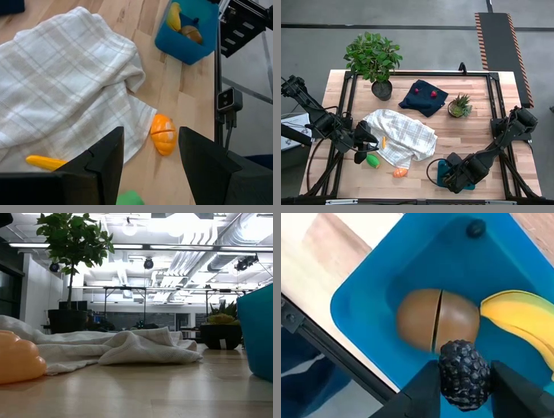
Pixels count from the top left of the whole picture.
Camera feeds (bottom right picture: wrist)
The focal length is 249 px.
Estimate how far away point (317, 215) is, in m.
0.215
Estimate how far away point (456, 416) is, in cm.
19.8
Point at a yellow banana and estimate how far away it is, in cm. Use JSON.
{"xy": [535, 336], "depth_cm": 18.6}
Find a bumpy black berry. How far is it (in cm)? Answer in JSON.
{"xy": [464, 374], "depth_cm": 9.5}
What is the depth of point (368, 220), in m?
0.210
